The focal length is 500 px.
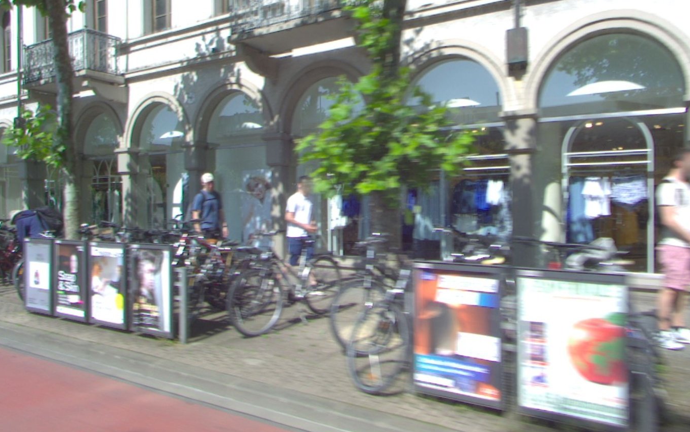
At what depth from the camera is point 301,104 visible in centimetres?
1049

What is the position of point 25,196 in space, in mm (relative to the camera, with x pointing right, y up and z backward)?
(-9935, 590, -15820)

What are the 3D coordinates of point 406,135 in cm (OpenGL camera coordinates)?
(61, 76, -490)

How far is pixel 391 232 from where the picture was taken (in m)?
5.44

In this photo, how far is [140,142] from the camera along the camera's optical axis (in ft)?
43.1

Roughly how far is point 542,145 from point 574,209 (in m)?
1.22

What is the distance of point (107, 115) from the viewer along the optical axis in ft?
46.2

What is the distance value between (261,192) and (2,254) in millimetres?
5327

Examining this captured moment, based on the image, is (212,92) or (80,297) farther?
(212,92)

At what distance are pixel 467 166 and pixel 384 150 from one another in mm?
965

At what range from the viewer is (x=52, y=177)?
18.2 m

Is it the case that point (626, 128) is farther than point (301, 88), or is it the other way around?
point (626, 128)

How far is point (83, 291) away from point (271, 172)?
645cm

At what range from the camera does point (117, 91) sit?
41.8 feet

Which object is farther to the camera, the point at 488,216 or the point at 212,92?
the point at 212,92

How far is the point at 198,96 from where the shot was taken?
11.7 metres

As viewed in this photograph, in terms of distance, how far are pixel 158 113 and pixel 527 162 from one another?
9.54 metres

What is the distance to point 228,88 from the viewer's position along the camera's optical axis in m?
11.1

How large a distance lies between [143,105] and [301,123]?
464 centimetres

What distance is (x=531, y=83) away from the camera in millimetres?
7647

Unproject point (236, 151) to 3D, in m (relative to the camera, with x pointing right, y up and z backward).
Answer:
(-2.80, 1.60, -12.95)

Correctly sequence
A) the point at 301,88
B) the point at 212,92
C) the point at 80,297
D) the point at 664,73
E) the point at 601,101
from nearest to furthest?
the point at 80,297 → the point at 664,73 → the point at 601,101 → the point at 301,88 → the point at 212,92

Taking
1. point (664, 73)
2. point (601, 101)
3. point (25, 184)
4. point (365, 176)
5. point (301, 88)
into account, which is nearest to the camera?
point (365, 176)
